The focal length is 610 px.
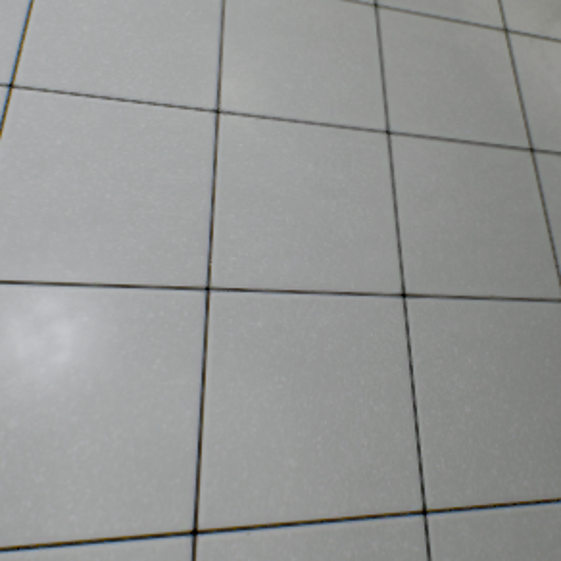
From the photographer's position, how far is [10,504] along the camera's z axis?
4.36 ft

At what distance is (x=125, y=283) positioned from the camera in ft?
4.88

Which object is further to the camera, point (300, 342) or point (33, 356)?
point (300, 342)

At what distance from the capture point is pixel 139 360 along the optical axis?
1.45m

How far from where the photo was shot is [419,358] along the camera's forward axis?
1569 mm

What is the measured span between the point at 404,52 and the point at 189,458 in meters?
1.33

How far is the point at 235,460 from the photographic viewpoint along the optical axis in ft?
4.66

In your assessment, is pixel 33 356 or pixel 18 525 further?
pixel 33 356

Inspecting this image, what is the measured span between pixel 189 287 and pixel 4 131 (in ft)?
1.90

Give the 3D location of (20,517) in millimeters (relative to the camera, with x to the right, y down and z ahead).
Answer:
(-468, 423, 1325)

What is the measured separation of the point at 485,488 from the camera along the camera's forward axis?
4.93 ft

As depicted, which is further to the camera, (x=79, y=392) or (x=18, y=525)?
(x=79, y=392)

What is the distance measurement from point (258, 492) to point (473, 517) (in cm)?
50

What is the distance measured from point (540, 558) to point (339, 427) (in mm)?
559

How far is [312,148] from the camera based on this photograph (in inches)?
66.8

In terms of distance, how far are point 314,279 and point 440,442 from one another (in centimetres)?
50

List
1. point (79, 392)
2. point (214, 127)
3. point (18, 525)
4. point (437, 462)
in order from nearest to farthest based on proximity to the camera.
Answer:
point (18, 525) → point (79, 392) → point (437, 462) → point (214, 127)

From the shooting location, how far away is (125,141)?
62.8 inches

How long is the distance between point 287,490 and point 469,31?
61.0 inches

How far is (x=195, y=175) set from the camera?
160 centimetres

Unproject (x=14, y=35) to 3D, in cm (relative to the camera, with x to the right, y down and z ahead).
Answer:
(-68, -64, 162)

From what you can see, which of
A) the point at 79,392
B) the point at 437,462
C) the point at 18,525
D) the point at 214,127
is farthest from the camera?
the point at 214,127

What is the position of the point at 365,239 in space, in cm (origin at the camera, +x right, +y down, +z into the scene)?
(24, -12, 164)
